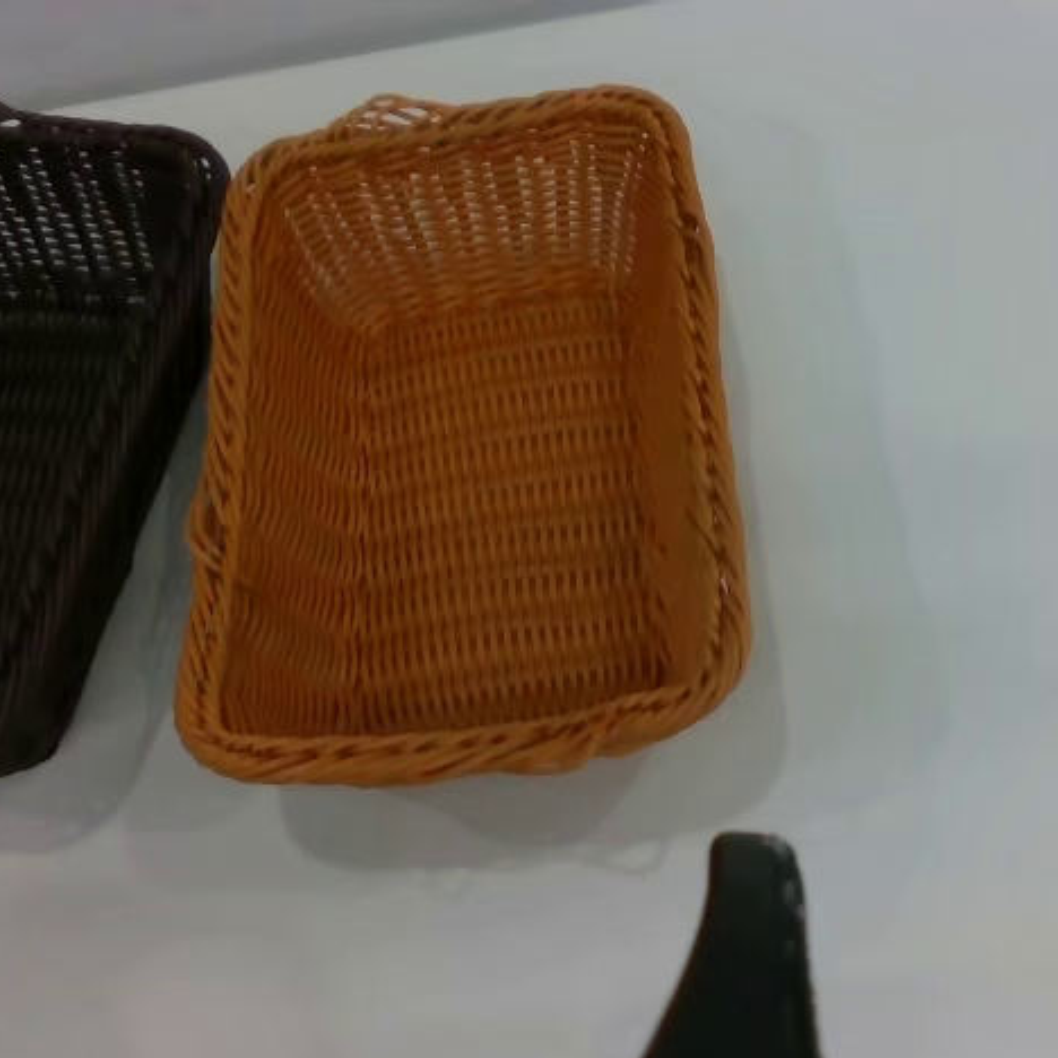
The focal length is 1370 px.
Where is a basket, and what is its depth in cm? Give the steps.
Location: (466, 530)
Edges: (206, 448), (726, 427)
Size in the image = √((726 - 206)² + (448 - 427)²) = 520 px
True size ≈ 19.9 cm
Distance = focal length · true size / size in the image = 1370 · 19.9 / 520 = 52.4 cm
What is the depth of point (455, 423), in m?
0.610
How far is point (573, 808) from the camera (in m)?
0.517
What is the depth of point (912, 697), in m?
0.519
